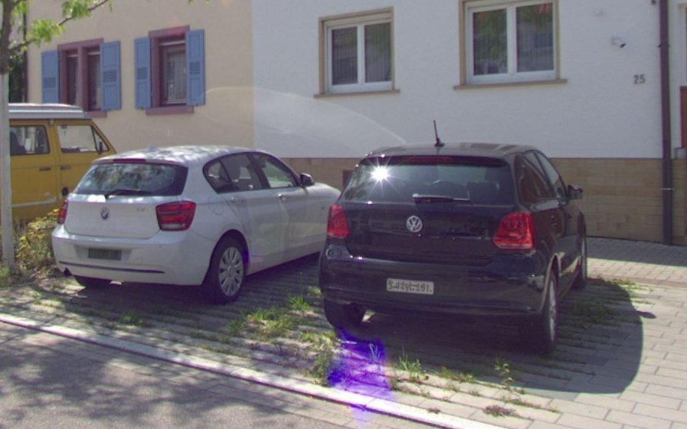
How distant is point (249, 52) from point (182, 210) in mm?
8496

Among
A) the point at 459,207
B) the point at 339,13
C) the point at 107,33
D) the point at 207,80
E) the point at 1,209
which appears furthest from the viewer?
the point at 107,33

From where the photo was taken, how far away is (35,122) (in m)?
10.4

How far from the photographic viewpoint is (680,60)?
10.8 m

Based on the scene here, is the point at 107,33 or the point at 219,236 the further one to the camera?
the point at 107,33

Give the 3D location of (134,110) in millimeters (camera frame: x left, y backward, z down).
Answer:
(4664, -16008, -2215)

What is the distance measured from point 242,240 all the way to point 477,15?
7.22 m

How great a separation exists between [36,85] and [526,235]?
1551cm

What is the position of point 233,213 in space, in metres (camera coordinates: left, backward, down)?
(1.03, -6.90, 0.00)

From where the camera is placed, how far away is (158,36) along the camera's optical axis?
50.9 ft

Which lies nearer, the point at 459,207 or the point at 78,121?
the point at 459,207

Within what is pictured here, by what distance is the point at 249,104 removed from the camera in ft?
47.5

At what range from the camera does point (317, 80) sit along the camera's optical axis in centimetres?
1366

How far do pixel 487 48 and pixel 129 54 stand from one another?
7.82 meters

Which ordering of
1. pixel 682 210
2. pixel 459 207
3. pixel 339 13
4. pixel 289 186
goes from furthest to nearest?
pixel 339 13 → pixel 682 210 → pixel 289 186 → pixel 459 207

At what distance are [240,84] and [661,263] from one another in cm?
809

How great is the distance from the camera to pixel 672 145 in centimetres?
1085

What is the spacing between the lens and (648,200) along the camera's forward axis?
36.6 feet

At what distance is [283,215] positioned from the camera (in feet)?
25.9

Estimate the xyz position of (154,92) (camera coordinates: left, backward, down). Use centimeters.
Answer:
(411, -1571, -256)

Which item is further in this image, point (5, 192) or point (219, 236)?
point (5, 192)

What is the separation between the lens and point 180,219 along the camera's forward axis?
6409 millimetres

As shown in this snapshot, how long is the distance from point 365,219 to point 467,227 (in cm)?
75
